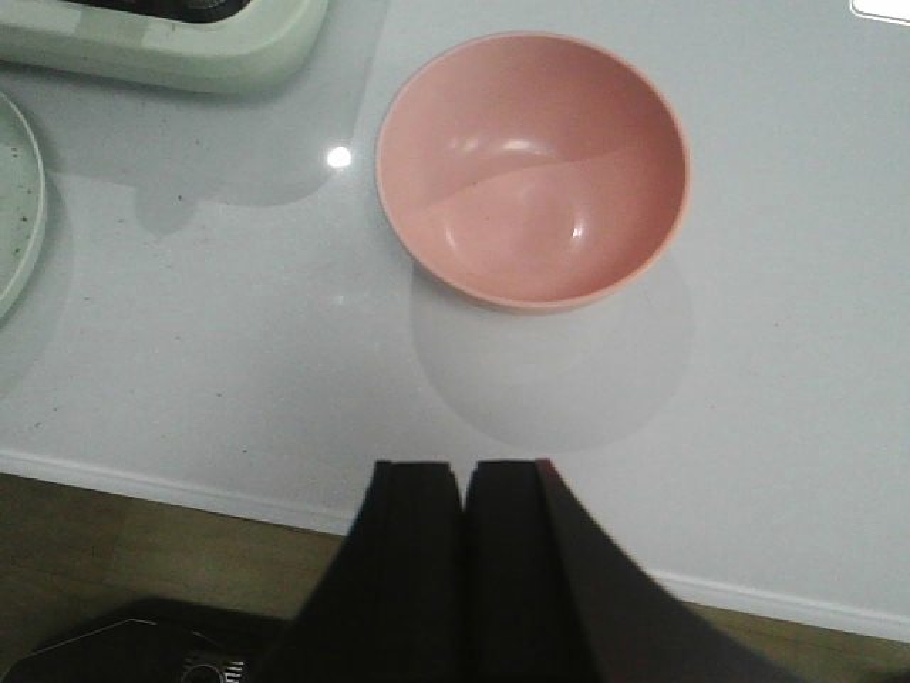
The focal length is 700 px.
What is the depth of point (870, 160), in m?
0.371
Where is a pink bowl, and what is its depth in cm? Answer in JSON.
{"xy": [532, 155], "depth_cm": 35.5}
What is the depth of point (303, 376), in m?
0.329
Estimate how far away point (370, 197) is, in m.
0.361
